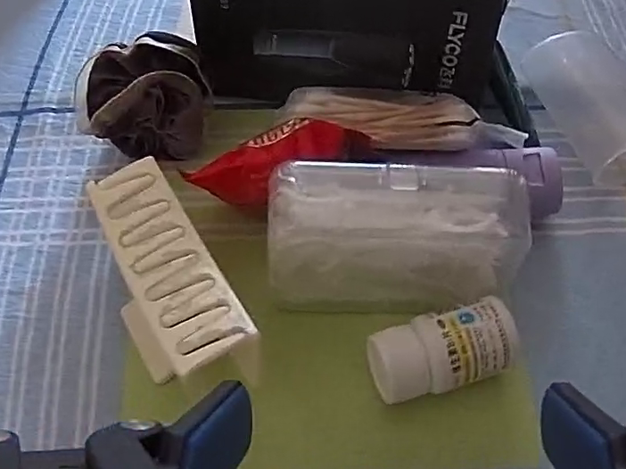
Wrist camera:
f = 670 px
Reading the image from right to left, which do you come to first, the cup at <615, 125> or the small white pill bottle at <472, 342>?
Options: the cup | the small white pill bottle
the cup
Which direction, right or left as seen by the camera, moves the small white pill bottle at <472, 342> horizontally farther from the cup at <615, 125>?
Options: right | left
left
